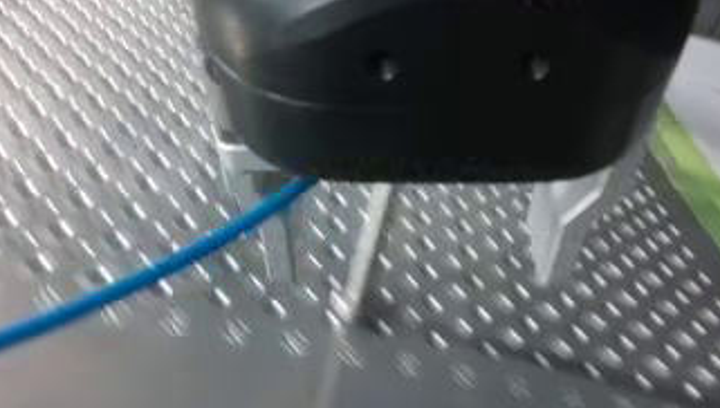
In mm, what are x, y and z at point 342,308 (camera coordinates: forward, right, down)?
(250, -7, 39)

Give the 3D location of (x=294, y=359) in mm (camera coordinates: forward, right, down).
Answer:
(224, -22, 52)

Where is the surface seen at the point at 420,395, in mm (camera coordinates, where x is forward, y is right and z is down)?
(223, 20, 64)

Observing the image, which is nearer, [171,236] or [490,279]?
[171,236]

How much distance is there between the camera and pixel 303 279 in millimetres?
259

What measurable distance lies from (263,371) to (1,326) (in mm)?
80

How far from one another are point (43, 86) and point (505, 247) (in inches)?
9.19

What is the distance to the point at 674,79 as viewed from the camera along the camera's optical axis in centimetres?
61.5

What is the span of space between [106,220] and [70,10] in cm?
21.4

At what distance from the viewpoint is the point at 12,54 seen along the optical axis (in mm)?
354

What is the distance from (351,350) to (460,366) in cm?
4.0

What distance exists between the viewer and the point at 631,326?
28.3cm

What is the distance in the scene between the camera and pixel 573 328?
272mm

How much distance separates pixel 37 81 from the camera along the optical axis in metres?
0.339

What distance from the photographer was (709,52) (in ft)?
2.415

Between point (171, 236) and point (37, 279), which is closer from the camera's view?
point (37, 279)

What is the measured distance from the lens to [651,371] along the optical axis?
0.261 m

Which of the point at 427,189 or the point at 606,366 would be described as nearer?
the point at 606,366

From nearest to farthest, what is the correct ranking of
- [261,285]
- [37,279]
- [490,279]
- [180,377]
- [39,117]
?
1. [180,377]
2. [37,279]
3. [261,285]
4. [490,279]
5. [39,117]

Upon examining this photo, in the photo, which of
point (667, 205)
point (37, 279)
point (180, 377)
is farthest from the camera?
point (667, 205)

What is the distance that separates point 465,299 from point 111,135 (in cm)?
17.4

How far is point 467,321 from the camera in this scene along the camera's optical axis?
260mm

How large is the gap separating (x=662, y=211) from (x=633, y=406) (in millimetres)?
169
